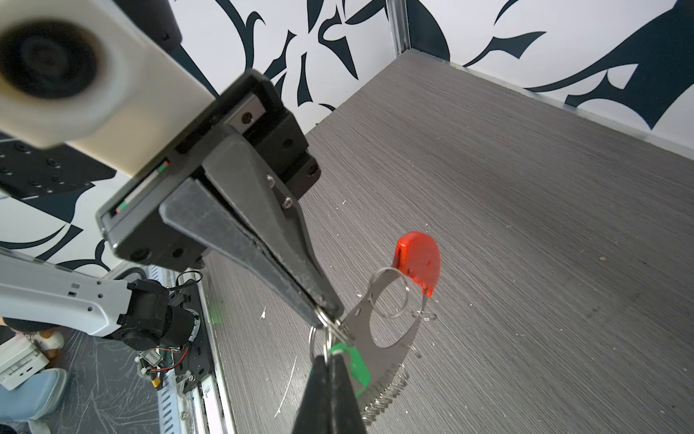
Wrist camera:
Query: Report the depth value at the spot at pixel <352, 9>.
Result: 62.1 centimeters
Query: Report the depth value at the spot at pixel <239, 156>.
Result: 10.5 centimeters
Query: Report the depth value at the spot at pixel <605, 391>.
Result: 28.3 centimeters
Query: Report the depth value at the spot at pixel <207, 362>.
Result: 43.0 centimeters
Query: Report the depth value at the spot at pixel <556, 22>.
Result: 43.0 centimeters
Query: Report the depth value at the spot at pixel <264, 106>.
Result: 12.8 centimeters
